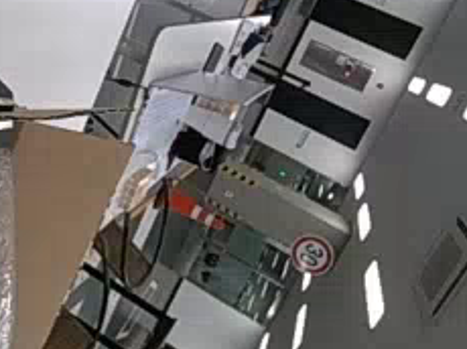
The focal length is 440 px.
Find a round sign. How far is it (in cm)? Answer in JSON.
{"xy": [313, 252], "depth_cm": 479.7}
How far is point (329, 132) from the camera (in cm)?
1033.0
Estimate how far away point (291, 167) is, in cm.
1072.8
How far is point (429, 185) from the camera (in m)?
5.303
